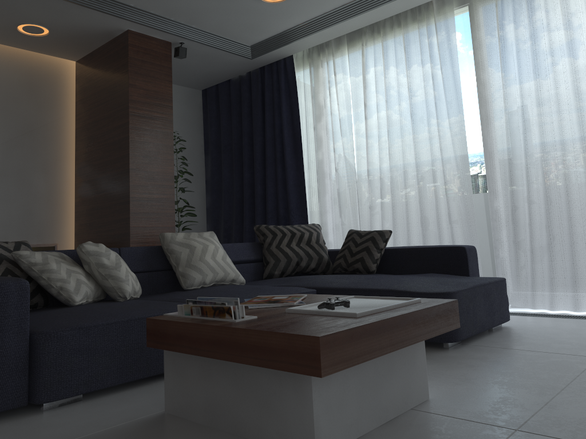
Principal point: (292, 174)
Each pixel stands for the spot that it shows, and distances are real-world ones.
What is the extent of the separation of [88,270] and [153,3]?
234cm

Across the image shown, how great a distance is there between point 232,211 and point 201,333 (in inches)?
171

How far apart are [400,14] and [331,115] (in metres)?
1.14

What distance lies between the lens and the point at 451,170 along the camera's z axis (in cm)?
419

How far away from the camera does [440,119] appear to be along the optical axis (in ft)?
13.9

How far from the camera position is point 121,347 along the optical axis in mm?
2115

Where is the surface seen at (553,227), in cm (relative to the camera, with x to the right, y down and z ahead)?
(183, 37, 356)

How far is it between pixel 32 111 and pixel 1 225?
1.14 m

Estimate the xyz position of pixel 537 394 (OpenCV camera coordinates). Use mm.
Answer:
(870, 782, 1798)

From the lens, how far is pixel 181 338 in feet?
5.43

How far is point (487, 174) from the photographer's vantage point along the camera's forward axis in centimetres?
404

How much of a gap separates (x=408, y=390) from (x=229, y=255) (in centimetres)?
228

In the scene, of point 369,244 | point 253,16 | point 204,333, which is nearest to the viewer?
point 204,333

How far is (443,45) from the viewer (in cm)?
431

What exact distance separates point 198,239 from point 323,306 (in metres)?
1.85

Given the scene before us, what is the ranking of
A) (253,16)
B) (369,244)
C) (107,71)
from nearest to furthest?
(369,244)
(253,16)
(107,71)

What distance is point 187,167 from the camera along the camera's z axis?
20.0 ft

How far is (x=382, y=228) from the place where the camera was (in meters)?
4.56

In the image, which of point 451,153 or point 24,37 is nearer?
point 451,153

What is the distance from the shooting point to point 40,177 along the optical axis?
4920 mm

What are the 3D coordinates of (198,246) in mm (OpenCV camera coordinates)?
(-628, 475, 3350)

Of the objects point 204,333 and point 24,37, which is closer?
point 204,333

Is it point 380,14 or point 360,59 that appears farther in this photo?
point 360,59
